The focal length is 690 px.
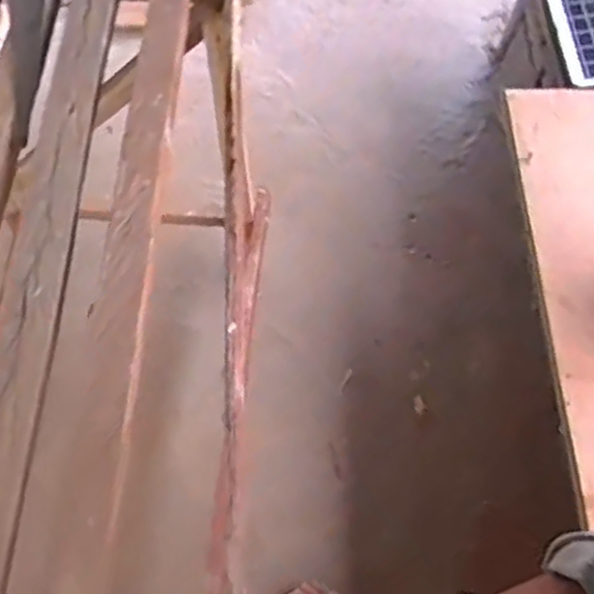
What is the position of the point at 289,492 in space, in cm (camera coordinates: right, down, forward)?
(-2.5, 44.6, 158.4)

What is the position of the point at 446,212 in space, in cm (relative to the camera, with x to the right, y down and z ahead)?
(39.7, -23.2, 192.8)

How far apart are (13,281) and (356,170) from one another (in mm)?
1429

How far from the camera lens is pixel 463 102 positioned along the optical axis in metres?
2.129

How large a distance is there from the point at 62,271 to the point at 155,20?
375 millimetres

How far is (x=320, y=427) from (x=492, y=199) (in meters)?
0.795

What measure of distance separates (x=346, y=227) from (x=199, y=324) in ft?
1.646

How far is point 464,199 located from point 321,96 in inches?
21.96

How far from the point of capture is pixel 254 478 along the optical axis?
157.4 centimetres

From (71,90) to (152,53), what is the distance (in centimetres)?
10.6

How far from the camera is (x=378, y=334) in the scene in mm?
1736

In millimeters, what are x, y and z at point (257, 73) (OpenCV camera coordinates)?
(-132, -693, 2129)

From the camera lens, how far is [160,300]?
163.4cm

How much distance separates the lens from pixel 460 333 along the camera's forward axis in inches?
67.54

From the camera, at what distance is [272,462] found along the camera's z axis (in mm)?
1591

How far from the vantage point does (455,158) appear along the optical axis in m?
2.022

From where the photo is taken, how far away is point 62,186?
28.39 inches

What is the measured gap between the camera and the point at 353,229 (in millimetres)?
1881
